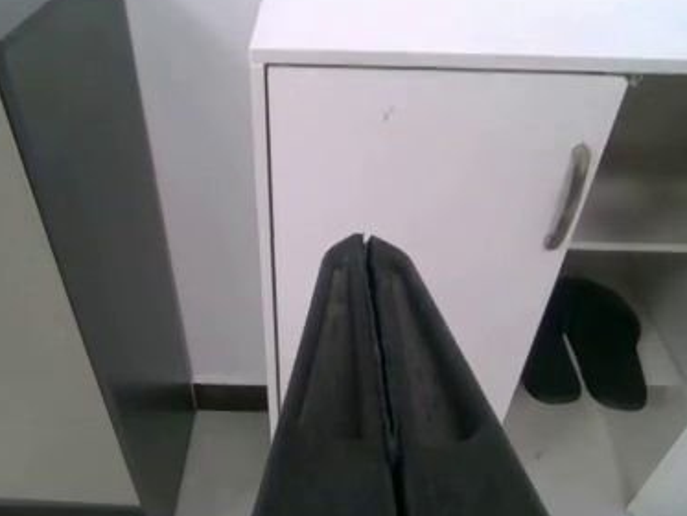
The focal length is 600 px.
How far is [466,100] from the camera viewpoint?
0.408 meters

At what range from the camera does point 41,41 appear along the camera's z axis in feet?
1.434

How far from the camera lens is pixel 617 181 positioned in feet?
2.134

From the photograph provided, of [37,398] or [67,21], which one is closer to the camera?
[67,21]

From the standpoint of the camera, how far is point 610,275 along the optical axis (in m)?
0.822

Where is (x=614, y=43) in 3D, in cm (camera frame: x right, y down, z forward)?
(17.6, -14.0, 41.5)

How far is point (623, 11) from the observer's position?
1.556 feet

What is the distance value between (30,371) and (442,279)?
0.403 metres

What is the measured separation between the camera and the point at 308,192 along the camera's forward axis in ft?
1.480

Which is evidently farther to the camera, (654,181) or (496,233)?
(654,181)

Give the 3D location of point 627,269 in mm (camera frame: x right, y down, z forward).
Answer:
(367, 16, 819)

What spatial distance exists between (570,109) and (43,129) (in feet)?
1.210

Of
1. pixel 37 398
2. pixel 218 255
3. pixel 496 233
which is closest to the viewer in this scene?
pixel 496 233

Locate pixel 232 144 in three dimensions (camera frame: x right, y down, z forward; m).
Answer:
(-0.132, -0.133, 0.721)

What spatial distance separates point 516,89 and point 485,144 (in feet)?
0.137

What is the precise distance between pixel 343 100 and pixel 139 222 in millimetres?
365

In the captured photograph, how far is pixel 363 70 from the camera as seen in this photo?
0.393m

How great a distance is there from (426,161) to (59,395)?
0.436 m

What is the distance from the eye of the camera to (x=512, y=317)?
53.4 cm

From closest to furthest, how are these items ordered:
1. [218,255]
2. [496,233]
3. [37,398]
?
[496,233]
[37,398]
[218,255]

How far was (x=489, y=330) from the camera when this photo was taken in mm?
545

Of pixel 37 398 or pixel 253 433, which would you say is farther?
pixel 253 433

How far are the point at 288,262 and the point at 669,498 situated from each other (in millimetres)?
571
